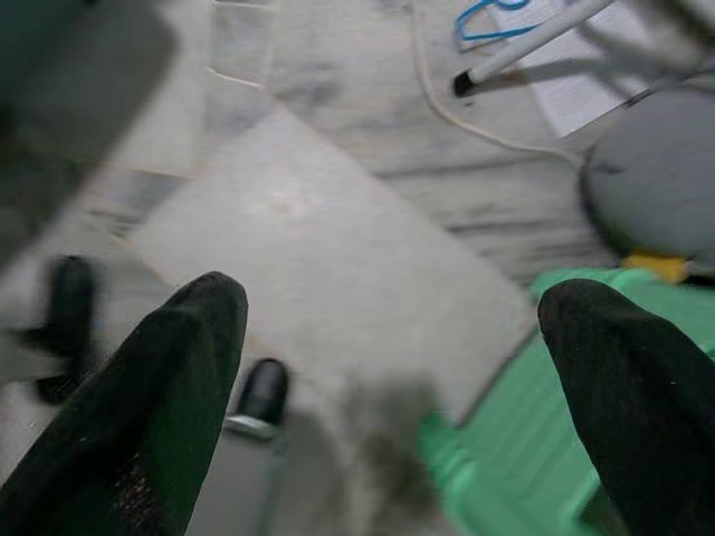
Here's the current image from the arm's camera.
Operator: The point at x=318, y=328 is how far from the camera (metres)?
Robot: ~0.642 m.
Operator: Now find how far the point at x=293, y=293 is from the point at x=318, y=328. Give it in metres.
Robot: ~0.062 m.
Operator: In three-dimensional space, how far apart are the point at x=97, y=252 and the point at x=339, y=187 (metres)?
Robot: ~0.345 m.
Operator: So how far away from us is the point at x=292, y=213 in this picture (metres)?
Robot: ~0.643 m.
